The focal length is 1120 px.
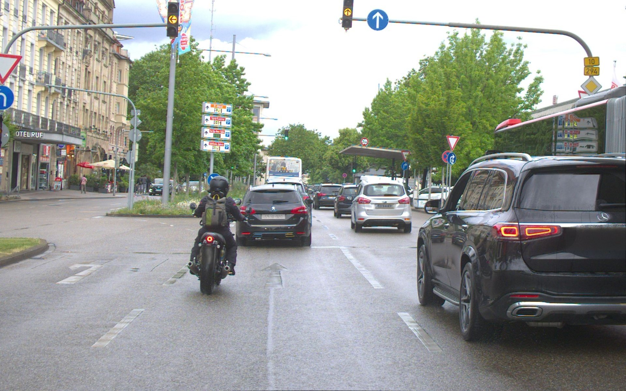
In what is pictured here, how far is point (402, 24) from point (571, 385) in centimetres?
2175

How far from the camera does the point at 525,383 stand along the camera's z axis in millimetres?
8680

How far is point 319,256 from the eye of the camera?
2241 centimetres

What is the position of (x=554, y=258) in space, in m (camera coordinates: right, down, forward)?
(2.05, 0.56, 9.42)

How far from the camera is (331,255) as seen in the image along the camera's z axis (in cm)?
2304

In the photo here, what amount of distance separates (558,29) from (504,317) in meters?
21.7

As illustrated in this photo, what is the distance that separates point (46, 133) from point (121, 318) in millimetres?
67068

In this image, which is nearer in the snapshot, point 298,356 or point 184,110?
point 298,356

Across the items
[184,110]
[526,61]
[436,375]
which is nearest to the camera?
[436,375]

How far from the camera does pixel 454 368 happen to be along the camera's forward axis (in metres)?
9.17

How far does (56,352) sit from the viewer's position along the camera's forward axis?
388 inches

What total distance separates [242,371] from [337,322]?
3.21m

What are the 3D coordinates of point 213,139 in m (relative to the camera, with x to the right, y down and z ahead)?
(-4.35, -2.31, 49.76)

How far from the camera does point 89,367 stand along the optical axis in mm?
9024

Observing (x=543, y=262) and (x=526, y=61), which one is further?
(x=526, y=61)

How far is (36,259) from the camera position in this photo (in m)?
20.6

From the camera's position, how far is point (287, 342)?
1060 cm

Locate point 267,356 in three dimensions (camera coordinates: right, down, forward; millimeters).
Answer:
(-385, 1438, 9812)

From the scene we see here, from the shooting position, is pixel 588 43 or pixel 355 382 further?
pixel 588 43

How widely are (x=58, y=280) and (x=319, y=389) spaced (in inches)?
354

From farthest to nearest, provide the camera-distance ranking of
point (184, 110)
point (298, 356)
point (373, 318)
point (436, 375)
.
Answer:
point (184, 110) > point (373, 318) > point (298, 356) > point (436, 375)

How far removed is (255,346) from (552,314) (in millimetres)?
2784

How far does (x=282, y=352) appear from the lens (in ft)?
32.4
